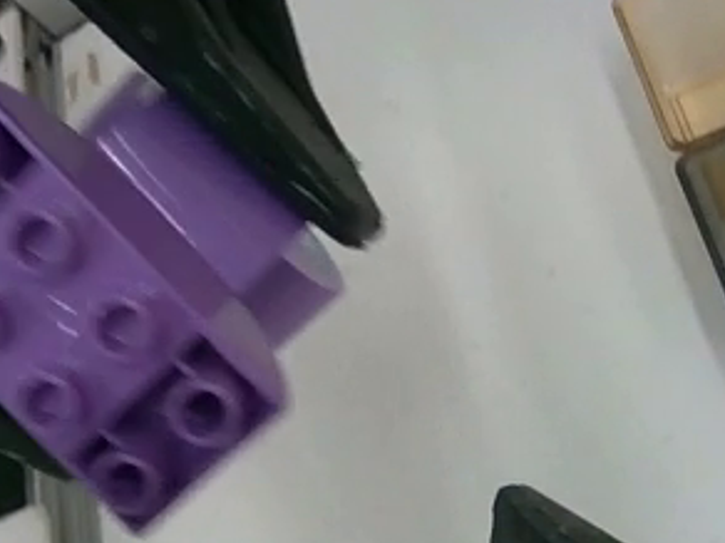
From the image, estimate how long the purple studded brick at <269, 256> really is.

Probably 4.8cm.

Distance of the purple studded brick at <269, 256> from the lens?

Somewhere near 15.3cm.

The long purple lego at <115, 298> is how far from the camera?

The long purple lego at <115, 298> sits about 13.3cm away.

Jaw opening for the purple studded brick at <269, 256>?

About 1.3cm.

